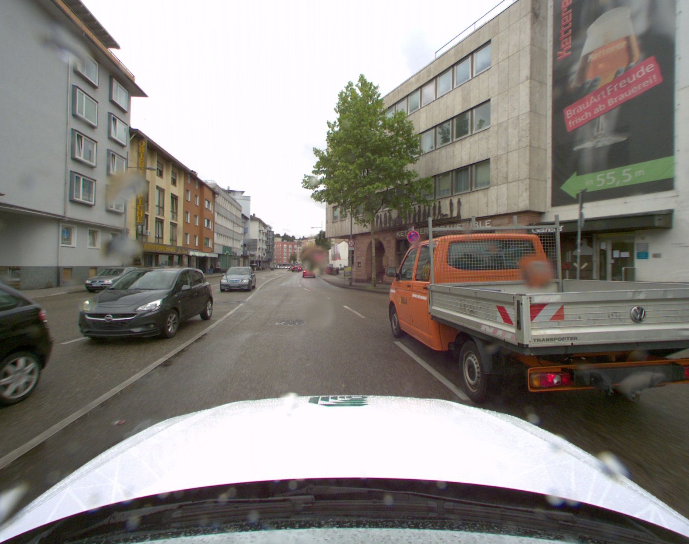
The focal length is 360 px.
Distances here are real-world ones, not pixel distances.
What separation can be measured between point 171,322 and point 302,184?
57.9 feet

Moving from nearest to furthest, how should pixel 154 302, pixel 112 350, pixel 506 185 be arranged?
pixel 112 350, pixel 154 302, pixel 506 185

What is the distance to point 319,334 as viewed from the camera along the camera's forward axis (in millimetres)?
7617

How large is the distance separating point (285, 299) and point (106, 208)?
1951cm

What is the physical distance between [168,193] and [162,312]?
3584 cm

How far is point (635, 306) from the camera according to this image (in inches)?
104

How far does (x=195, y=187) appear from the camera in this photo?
47.5 meters

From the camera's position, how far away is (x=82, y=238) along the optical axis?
23.9m

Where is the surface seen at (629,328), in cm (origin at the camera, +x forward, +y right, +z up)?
(264, 203, -39)

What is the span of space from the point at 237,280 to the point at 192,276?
1142 centimetres

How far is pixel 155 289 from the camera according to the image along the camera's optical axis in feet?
22.7

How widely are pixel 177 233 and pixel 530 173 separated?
123 feet

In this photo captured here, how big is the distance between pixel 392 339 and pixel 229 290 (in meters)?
15.1

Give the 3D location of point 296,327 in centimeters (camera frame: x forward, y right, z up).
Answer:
(845, -113, -127)

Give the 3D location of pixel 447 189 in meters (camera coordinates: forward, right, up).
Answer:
(23.41, 6.67, 5.35)

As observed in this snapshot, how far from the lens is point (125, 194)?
95.0ft

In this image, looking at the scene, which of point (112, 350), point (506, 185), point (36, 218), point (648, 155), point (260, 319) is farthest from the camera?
point (36, 218)

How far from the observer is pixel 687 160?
13661 millimetres

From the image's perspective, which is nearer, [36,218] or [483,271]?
[483,271]

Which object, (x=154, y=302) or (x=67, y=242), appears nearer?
(x=154, y=302)

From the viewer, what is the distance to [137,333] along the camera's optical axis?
22.1 ft

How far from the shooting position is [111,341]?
6693 mm

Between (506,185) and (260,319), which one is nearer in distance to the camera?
(260,319)
